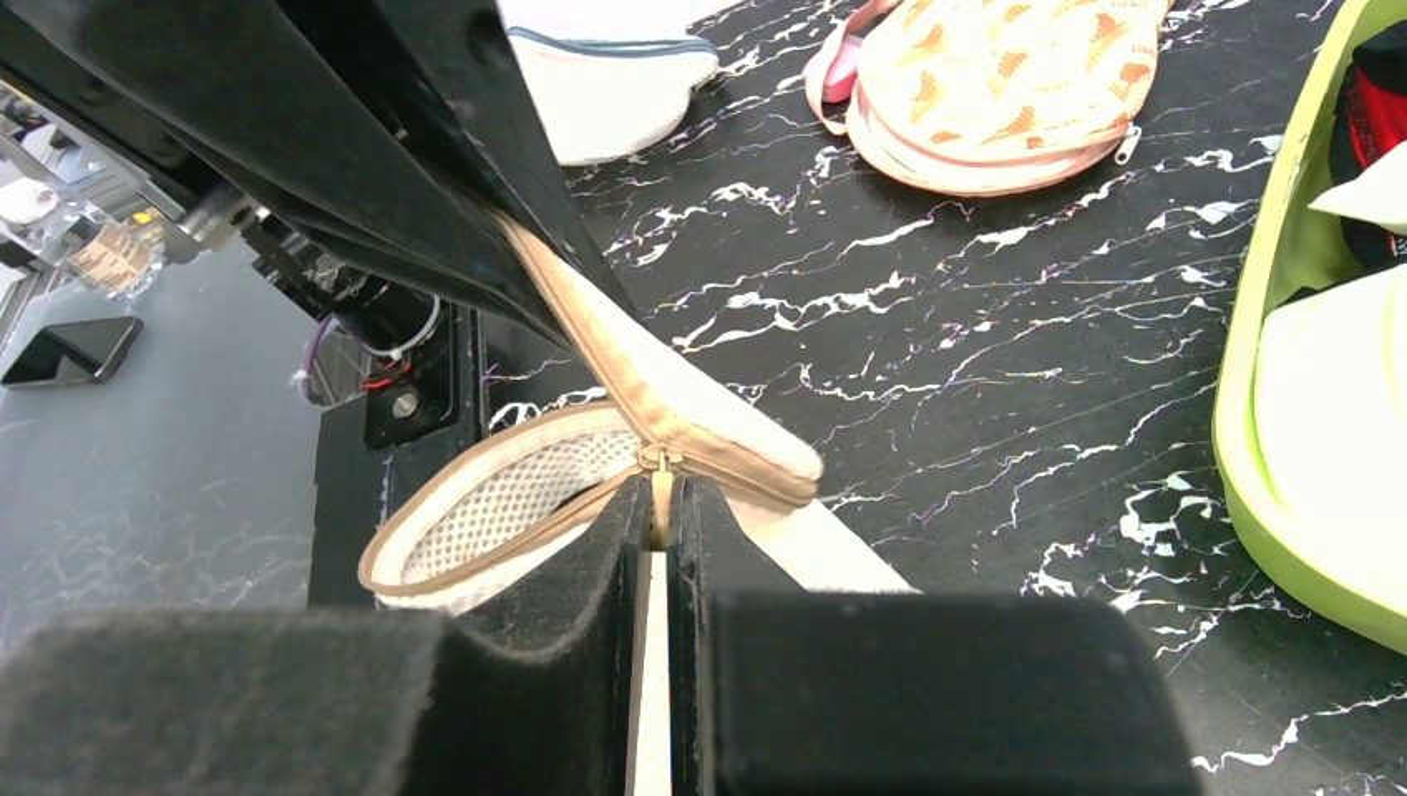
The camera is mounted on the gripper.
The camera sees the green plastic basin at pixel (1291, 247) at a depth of 0.32 m.
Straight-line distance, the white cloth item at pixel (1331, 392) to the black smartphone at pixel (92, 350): 0.92 m.
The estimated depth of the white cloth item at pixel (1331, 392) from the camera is 0.29 m.
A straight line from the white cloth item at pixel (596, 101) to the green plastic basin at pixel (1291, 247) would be 0.44 m long.
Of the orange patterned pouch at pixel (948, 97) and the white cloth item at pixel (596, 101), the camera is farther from the white cloth item.
